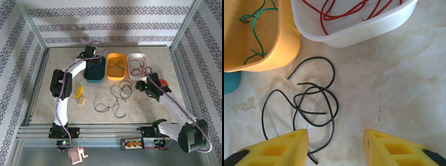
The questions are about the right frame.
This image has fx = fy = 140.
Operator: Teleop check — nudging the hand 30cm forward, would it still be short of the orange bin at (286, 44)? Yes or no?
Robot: no
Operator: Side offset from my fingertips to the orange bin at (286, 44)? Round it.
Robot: left by 7cm
